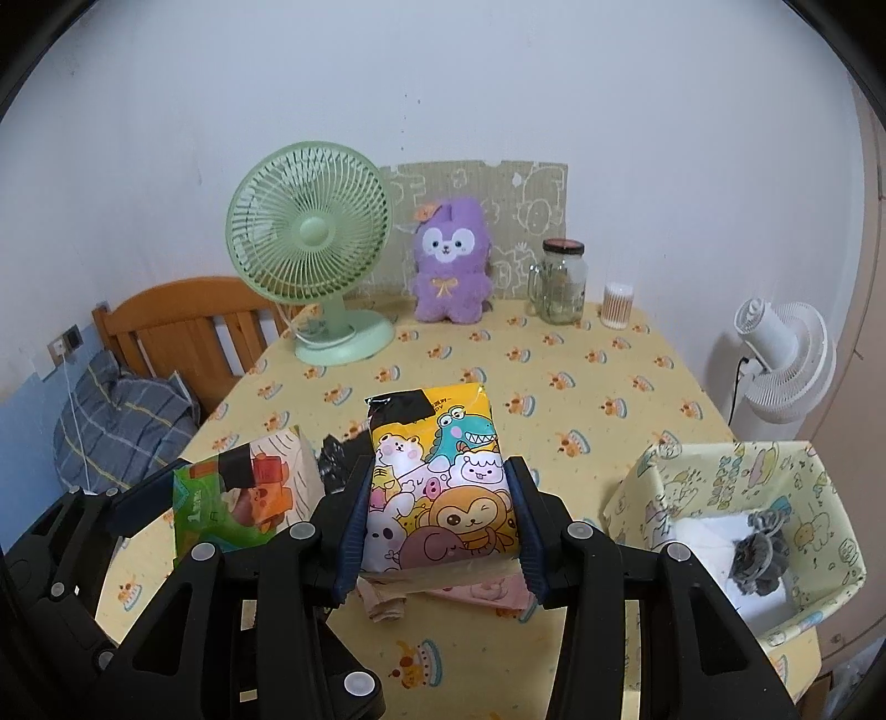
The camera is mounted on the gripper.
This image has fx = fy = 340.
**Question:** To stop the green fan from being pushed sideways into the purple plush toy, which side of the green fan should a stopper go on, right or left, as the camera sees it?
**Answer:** right

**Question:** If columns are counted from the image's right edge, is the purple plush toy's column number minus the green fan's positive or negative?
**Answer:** negative

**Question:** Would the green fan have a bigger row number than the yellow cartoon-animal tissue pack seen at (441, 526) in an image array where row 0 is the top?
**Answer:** no

